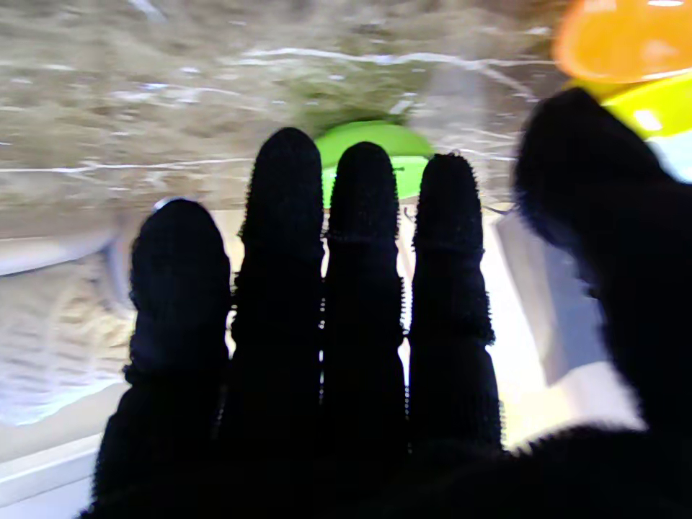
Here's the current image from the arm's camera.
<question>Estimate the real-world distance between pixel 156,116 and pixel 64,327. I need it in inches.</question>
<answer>12.4 in</answer>
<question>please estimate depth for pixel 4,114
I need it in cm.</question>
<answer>22.4 cm</answer>
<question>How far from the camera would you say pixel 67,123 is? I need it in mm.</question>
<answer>243 mm</answer>
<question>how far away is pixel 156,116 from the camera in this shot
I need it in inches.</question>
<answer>9.9 in</answer>
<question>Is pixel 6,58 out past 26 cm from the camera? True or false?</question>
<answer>False</answer>
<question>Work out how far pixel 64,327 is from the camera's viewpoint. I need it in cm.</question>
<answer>43.3 cm</answer>
